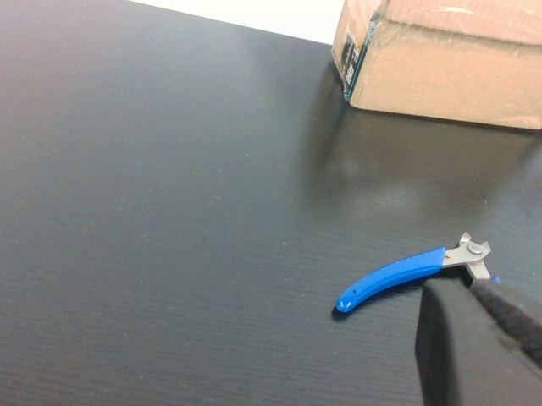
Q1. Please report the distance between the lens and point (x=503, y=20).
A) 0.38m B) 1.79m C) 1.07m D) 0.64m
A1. A) 0.38m

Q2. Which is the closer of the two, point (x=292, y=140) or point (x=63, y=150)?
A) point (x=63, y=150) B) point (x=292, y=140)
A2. A) point (x=63, y=150)

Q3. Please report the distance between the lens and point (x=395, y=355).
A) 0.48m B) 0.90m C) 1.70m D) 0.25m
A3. D) 0.25m

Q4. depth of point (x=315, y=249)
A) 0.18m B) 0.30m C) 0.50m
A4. B) 0.30m

